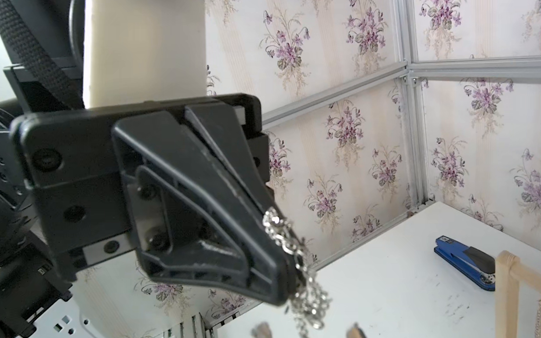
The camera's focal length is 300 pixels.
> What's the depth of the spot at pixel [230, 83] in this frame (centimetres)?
~66.7 cm
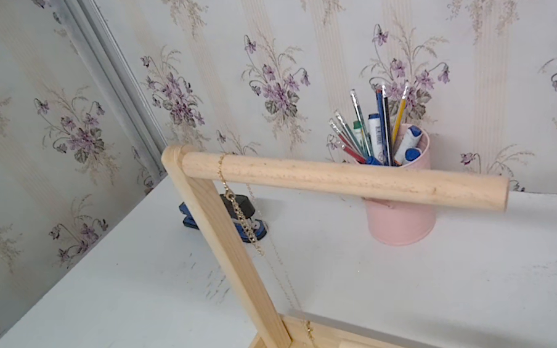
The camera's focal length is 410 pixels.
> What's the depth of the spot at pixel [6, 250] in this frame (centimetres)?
~71.0 cm
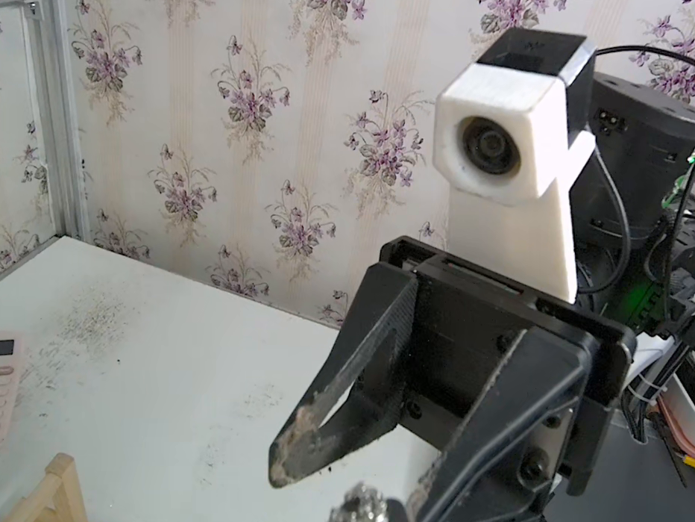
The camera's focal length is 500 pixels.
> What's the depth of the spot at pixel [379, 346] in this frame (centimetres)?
~18.3 cm
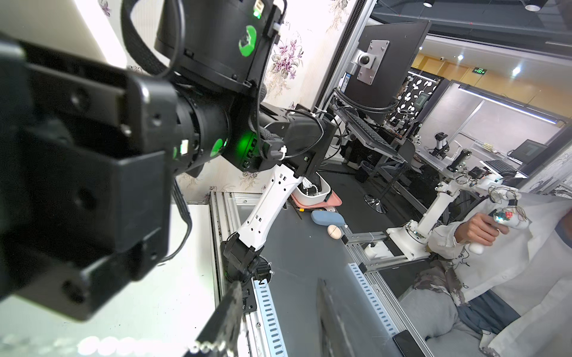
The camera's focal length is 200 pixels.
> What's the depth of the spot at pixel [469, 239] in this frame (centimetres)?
~65.0 cm
